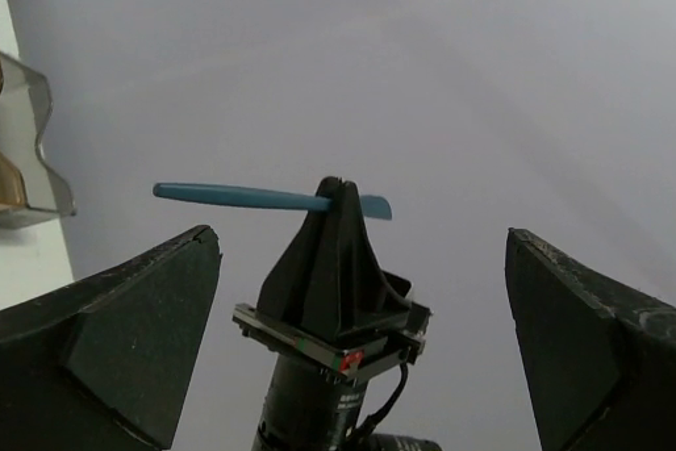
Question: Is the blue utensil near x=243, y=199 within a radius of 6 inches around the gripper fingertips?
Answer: yep

